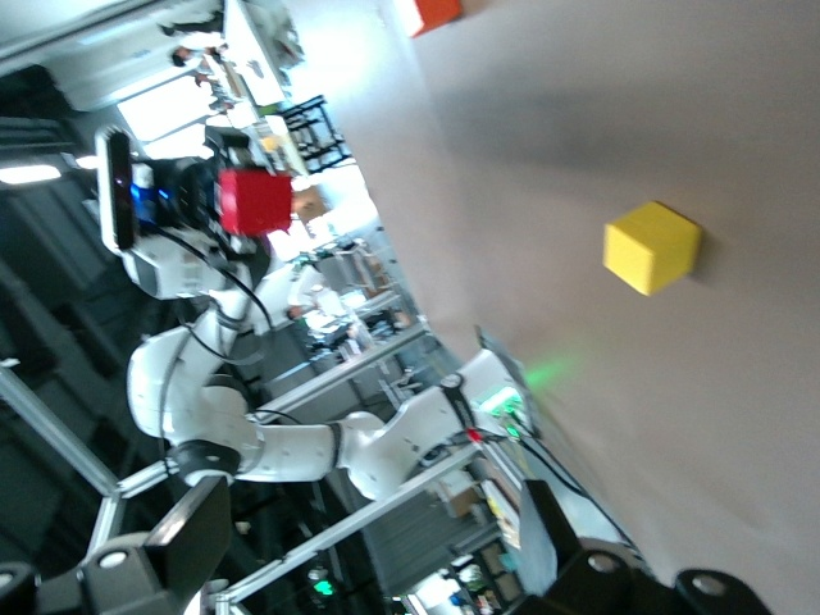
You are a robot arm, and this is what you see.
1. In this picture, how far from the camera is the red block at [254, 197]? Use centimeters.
44.6cm
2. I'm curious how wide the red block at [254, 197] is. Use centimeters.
6.4cm
